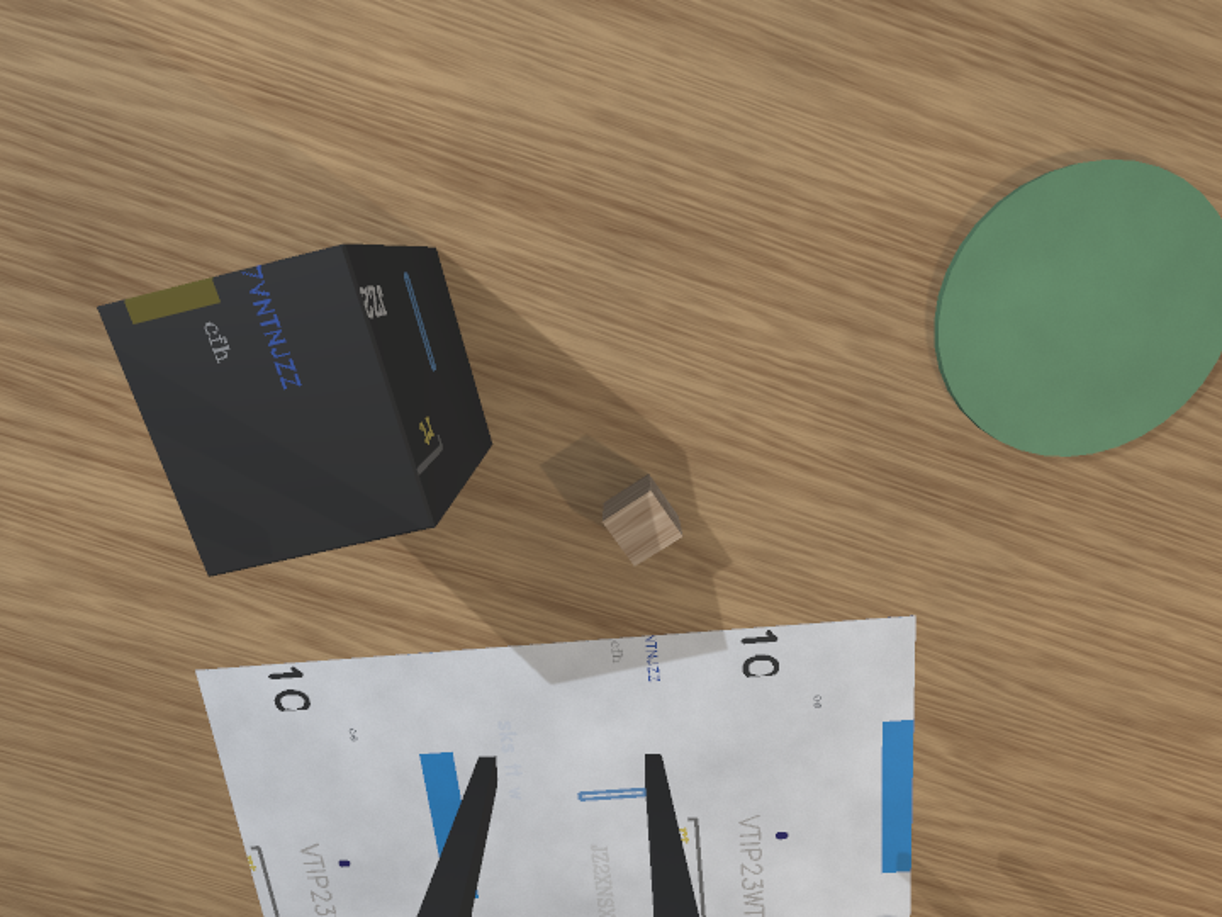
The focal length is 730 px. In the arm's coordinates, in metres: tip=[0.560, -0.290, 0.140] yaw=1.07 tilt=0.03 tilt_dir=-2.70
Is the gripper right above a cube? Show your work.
Cube: at (642, 520)
Spot straight below the gripper: (594, 544)
Gap right in the image ≈ 0.019 m
Gap up in the image ≈ 0.018 m
Image right, in the arm's axes = (cos(yaw), sin(yaw)) = (cos(1.07), sin(1.07)) = (0.480, 0.877)
Image up, in the arm's axes = (-sin(yaw), cos(yaw)) = (-0.877, 0.480)
Move = gap right × image right + gap up × image up = 0.019 × (0.480, 0.877) + 0.018 × (-0.877, 0.480) = (-0.007, 0.025) m
Goal = tip + move = (0.560, -0.290) + (-0.007, 0.025) = (0.553, -0.265) m
Length of the move = √((-0.007)² + 0.025²) = 0.026 m
Lined up (within 0.02 m)? 0.026 ≥ 0.02, so no
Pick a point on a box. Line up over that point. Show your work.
Box: at (306, 401)
Spot straight below the gripper: (594, 544)
Gap right in the image ≈ -0.068 m
Gap up in the image ≈ 0.076 m
Image right, in the arm's axes = (cos(yaw), sin(yaw)) = (cos(1.07), sin(1.07)) = (0.480, 0.877)
Image up, in the arm's axes = (-sin(yaw), cos(yaw)) = (-0.877, 0.480)
Move = gap right × image right + gap up × image up = -0.068 × (0.480, 0.877) + 0.076 × (-0.877, 0.480) = (-0.099, -0.023) m
Goal = tip + move = (0.560, -0.290) + (-0.099, -0.023) = (0.461, -0.313) m
Length of the move = √((-0.099)² + (-0.023)²) = 0.102 m
Lined up before moving (within 0.02 m)? 0.102 ≥ 0.02, so no
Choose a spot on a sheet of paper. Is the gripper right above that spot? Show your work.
Sheet of paper: at (569, 748)
Spot straight below the gripper: (594, 544)
Gap right in the image ≈ -0.012 m
Gap up in the image ≈ -0.092 m
Image right, in the arm's axes = (cos(yaw), sin(yaw)) = (cos(1.07), sin(1.07)) = (0.480, 0.877)
Image up, in the arm's axes = (-sin(yaw), cos(yaw)) = (-0.877, 0.480)
Move = gap right × image right + gap up × image up = -0.012 × (0.480, 0.877) + (-0.092) × (-0.877, 0.480) = (0.075, -0.055) m
Goal = tip + move = (0.560, -0.290) + (0.075, -0.055) = (0.635, -0.345) m
Length of the move = √(0.075² + (-0.055)²) = 0.093 m
Lined up (within 0.02 m)? 0.093 ≥ 0.02, so no
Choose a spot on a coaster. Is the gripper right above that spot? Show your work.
Coaster: at (1083, 308)
Spot straight below the gripper: (594, 544)
Gap right in the image ≈ 0.173 m
Gap up in the image ≈ 0.090 m
Image right, in the arm's axes = (cos(yaw), sin(yaw)) = (cos(1.07), sin(1.07)) = (0.480, 0.877)
Image up, in the arm's axes = (-sin(yaw), cos(yaw)) = (-0.877, 0.480)
Move = gap right × image right + gap up × image up = 0.173 × (0.480, 0.877) + 0.090 × (-0.877, 0.480) = (0.004, 0.195) m
Goal = tip + move = (0.560, -0.290) + (0.004, 0.195) = (0.564, -0.095) m
Length of the move = √(0.004² + 0.195²) = 0.195 m
Lined up (within 0.02 m)? 0.195 ≥ 0.02, so no
